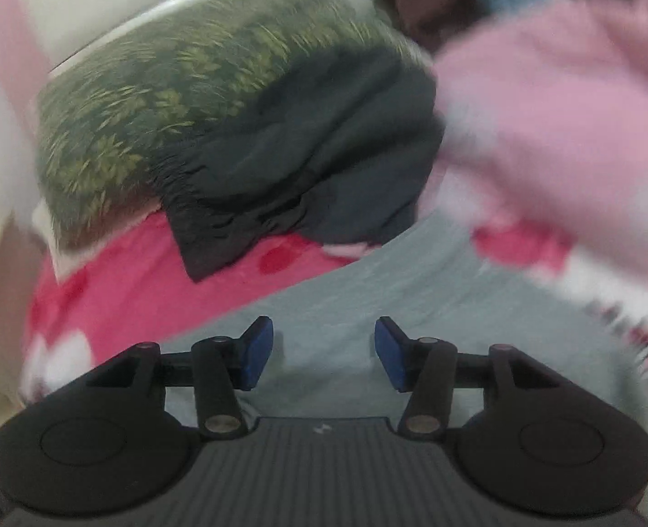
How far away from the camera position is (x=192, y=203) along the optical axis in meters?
0.254

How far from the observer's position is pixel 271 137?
0.247m

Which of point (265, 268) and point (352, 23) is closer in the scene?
point (265, 268)

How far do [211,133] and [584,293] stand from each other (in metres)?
0.333

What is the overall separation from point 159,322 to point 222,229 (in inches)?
3.82

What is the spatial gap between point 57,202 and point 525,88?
44.2 centimetres

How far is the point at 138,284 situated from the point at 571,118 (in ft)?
1.276

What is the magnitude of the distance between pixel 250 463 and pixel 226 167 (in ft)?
0.794

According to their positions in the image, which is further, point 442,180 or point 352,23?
point 352,23

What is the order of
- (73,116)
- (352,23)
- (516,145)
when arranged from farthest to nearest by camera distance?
(352,23)
(73,116)
(516,145)

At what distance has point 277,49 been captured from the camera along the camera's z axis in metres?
0.307

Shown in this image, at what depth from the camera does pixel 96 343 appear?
263 mm

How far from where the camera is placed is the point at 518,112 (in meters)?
0.188

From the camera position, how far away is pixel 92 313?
0.287 m

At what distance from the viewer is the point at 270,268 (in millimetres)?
274

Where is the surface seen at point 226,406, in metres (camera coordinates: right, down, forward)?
(-0.020, 0.030, 0.064)

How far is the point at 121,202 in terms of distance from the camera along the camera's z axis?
31.3cm

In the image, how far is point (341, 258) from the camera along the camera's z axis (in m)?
0.255

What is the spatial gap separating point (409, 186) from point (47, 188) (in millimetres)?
359

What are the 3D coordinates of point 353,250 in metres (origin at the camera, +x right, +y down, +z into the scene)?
(0.022, -0.010, 0.253)

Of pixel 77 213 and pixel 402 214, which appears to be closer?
pixel 402 214

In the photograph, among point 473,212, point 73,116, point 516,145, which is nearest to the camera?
point 516,145

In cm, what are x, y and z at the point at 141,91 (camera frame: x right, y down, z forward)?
(-18.5, -17.2, 27.8)
